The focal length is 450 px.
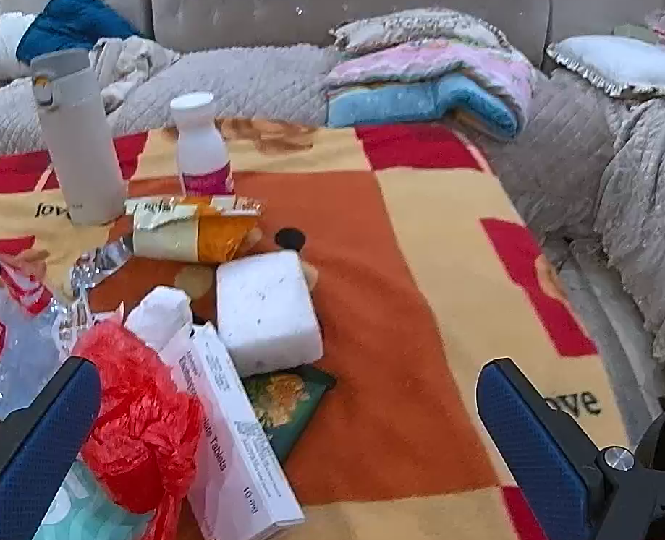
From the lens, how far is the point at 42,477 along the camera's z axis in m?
0.070

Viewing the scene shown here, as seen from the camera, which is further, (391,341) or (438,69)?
(438,69)

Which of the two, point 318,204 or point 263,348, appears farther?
point 318,204

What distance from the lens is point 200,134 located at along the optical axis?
0.279 meters

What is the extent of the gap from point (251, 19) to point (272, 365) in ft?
3.045

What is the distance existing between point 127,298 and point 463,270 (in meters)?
0.227

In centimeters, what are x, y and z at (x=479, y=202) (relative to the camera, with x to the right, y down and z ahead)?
(13.5, -5.9, 38.9)

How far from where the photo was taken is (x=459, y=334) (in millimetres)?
265

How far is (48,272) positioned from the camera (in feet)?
0.861

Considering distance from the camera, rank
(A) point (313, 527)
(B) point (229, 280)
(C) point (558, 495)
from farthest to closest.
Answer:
(B) point (229, 280) → (A) point (313, 527) → (C) point (558, 495)

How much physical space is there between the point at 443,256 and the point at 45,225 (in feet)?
1.001

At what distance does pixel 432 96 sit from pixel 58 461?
520mm

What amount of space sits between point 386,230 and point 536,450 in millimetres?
265

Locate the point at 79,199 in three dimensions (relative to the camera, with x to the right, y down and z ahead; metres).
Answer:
(-0.183, -0.049, 0.284)

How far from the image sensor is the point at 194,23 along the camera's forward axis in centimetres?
89.9

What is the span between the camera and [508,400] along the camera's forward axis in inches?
3.81

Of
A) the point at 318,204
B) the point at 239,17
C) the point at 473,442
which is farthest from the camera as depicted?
the point at 239,17

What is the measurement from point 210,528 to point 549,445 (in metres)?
0.128

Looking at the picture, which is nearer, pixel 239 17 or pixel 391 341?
pixel 391 341

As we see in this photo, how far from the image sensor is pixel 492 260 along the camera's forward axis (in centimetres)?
32.8

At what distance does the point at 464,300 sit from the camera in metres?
0.290

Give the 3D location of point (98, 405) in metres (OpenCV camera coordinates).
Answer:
(-0.062, 0.038, 0.105)

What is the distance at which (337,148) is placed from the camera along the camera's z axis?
424 mm
